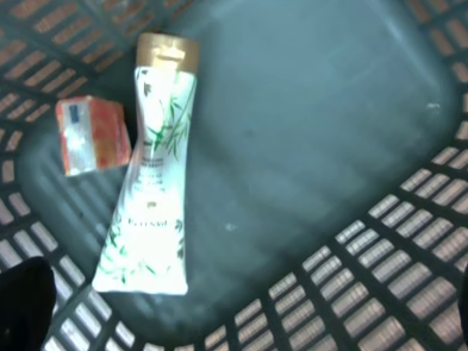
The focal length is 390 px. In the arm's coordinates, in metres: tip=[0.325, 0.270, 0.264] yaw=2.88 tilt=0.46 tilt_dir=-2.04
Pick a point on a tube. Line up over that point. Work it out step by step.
Tube: pixel (150, 165)
Spot straight below the gripper: (220, 179)
Gap right in the image ≈ -0.054 m
Gap up in the image ≈ 0.015 m
Image right, in the arm's axes = (cos(yaw), sin(yaw)) = (cos(2.88), sin(2.88)) = (-0.966, 0.259)
Image up, in the arm's axes = (-sin(yaw), cos(yaw)) = (-0.259, -0.966)
Move = gap right * image right + gap up * image up = -0.054 * (-0.966, 0.259) + 0.015 * (-0.259, -0.966) = (0.048, -0.028) m
Target = tip + move = (0.325, 0.270) + (0.048, -0.028) = (0.373, 0.242) m
Distance to move = sqrt(0.048^2 + (-0.028)^2) = 0.056 m
Lined up before moving (within 0.02 m)? 0.056 >= 0.02, so no
